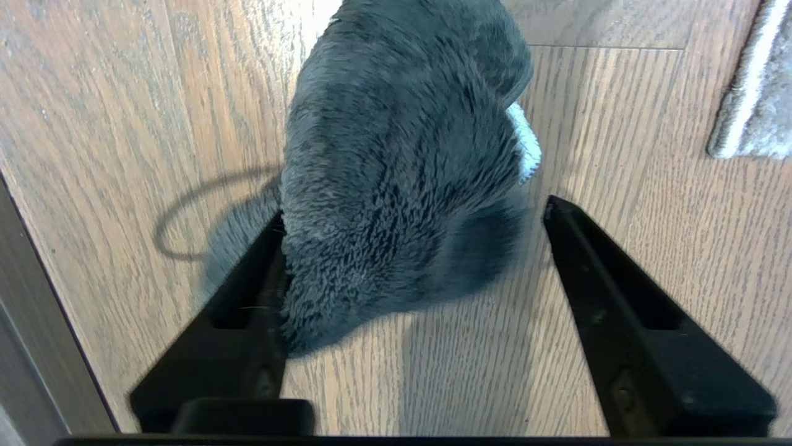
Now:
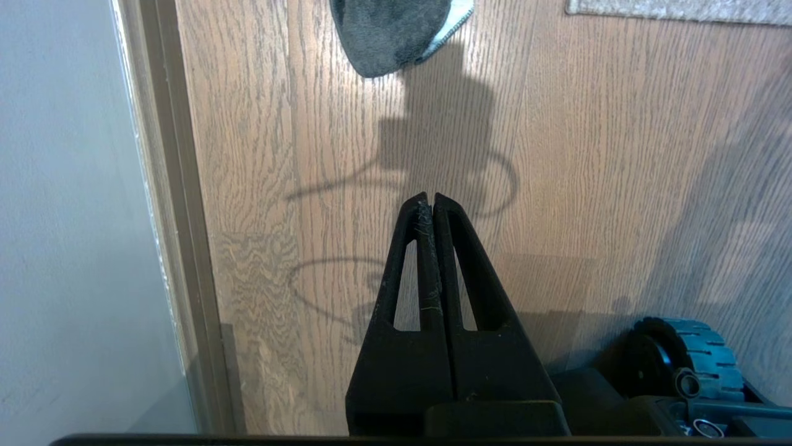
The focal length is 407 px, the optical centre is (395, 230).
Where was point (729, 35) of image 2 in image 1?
out of view
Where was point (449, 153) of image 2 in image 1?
[488, 350]
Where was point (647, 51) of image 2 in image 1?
out of view
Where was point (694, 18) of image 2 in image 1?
out of view
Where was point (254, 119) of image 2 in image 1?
[171, 312]
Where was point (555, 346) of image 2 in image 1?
out of view
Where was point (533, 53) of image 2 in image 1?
[643, 218]
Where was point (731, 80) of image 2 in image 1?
out of view
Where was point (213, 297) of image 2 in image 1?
out of view
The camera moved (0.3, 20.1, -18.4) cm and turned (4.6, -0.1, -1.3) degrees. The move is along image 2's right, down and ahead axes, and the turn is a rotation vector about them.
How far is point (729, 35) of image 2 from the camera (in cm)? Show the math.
Same point in image 1: out of view, so can't triangulate
Depth by eye ~ 40.9 cm
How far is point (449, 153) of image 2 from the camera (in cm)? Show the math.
Same point in image 1: (488, 350)
Lens distortion: small
Without the rotation = (488, 350) rotated by (-4.6, 0.1, 1.3) degrees = (488, 389)
Disparity in y = 389 - 153 = 236 px
Pixels from centre = 389 - 230 = 159 px
Depth = (focal length * move down - pixels from centre * move ahead) / disparity = (407 * 20.1 - 159 * (-18.4)) / 236 = (8180.7 - (-2925.6)) / 236 = 11106.3 / 236 = 47.1 cm
